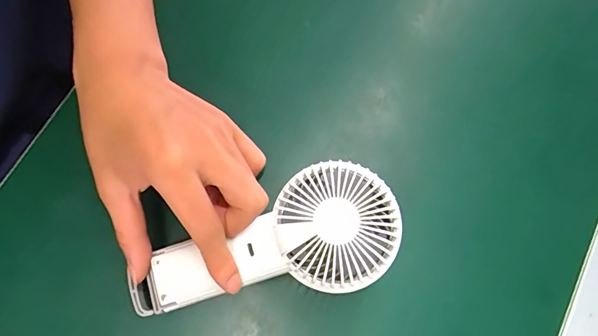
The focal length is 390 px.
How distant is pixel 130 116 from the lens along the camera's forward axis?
217 mm

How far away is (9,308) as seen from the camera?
0.28m

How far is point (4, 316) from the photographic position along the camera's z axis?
28.3cm

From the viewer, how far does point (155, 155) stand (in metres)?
0.21

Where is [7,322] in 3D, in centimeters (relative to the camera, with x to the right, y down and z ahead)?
(-21.3, 11.3, 28.2)

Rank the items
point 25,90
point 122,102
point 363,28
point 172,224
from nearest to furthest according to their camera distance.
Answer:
1. point 122,102
2. point 172,224
3. point 25,90
4. point 363,28

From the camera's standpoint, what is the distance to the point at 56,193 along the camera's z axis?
0.29m

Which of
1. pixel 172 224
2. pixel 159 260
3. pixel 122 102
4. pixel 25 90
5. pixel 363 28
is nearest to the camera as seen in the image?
pixel 122 102

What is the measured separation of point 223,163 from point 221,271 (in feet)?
0.21

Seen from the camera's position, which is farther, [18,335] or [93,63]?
[18,335]

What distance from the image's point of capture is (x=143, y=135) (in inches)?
8.37

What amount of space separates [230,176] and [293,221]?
0.161 feet

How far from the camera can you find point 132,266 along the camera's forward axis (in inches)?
9.52

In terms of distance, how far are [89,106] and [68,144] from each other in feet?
0.22

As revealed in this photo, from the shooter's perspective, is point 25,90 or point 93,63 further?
point 25,90

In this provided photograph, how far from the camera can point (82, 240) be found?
0.30 metres

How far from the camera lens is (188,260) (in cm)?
25.0

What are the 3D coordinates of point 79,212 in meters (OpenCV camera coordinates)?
(-0.167, 0.034, 0.295)

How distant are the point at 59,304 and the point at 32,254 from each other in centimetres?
4.3

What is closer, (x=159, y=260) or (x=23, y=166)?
(x=159, y=260)

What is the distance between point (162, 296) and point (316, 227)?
0.11m

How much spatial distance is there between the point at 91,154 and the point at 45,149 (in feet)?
0.24

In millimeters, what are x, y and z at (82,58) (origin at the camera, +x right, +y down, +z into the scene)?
(-135, -68, 242)
